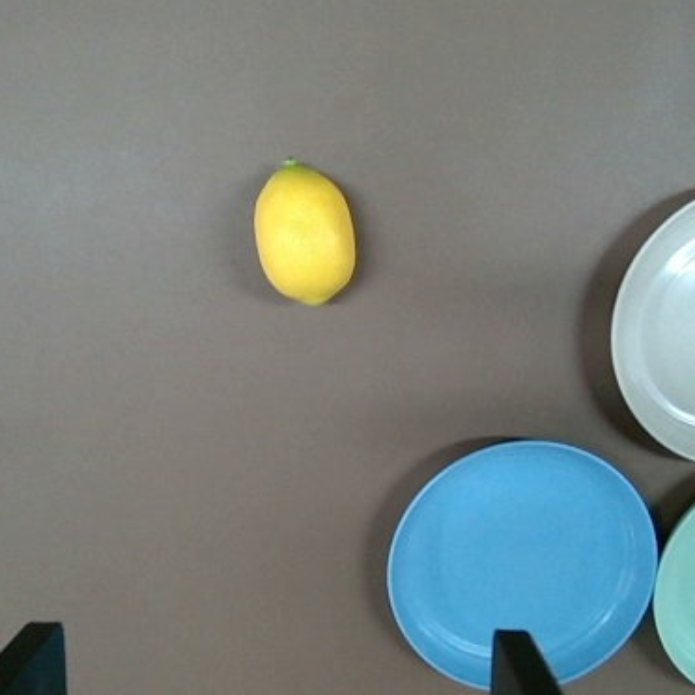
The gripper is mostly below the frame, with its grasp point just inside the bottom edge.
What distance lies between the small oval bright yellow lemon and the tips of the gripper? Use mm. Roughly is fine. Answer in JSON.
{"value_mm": 321}
